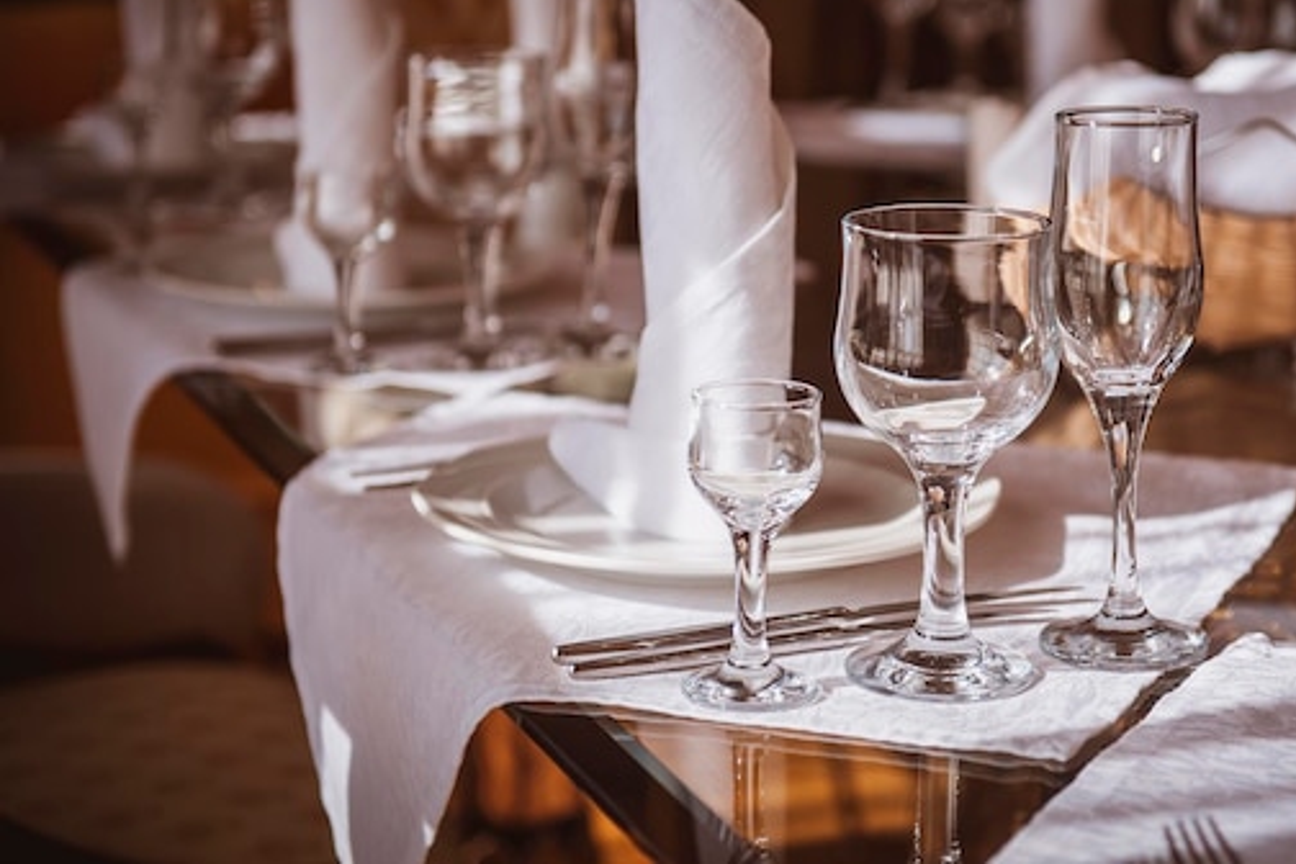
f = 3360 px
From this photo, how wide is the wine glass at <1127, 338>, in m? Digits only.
0.05
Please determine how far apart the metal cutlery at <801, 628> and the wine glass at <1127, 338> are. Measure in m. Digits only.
0.16
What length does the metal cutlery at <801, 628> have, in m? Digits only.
0.20
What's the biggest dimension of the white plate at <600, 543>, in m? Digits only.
0.23
